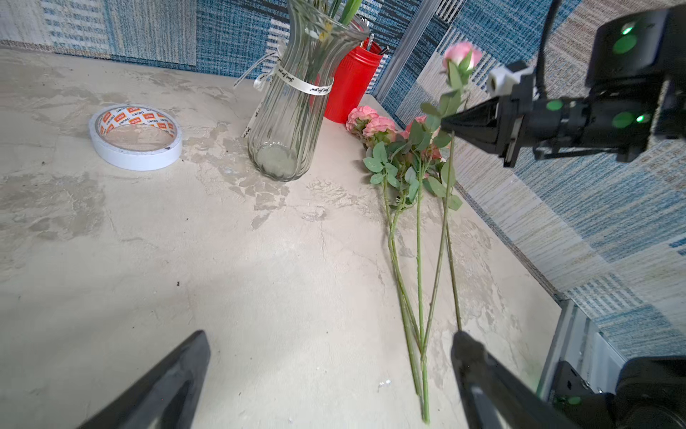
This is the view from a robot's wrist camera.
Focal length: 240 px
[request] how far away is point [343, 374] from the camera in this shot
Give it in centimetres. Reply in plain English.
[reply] Along the camera's viewing axis, point [343, 374] is 25.1 cm out.
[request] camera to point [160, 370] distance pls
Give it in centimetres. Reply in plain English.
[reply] Point [160, 370] sits 7.3 cm from the camera.
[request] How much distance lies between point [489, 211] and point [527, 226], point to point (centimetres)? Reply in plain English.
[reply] Between point [489, 211] and point [527, 226], the distance is 8.5 cm.
